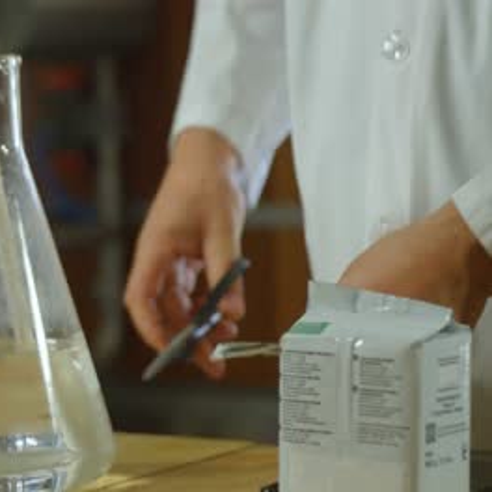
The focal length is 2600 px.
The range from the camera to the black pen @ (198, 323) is 6.4 feet.
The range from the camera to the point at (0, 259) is 5.4 feet.
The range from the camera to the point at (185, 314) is 6.6 feet.
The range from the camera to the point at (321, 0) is 6.7 feet.
